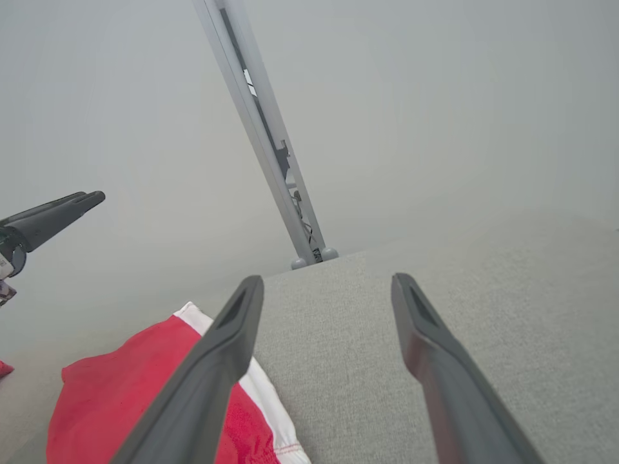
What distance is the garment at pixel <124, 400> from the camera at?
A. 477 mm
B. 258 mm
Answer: B
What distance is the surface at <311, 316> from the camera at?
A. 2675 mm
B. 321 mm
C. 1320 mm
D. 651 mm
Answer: B
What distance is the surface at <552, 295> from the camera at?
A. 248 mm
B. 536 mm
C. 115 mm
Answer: A
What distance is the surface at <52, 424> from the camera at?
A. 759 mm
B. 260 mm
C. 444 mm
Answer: B
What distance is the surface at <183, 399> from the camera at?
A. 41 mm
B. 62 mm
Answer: B
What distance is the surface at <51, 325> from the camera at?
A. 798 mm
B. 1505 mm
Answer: A
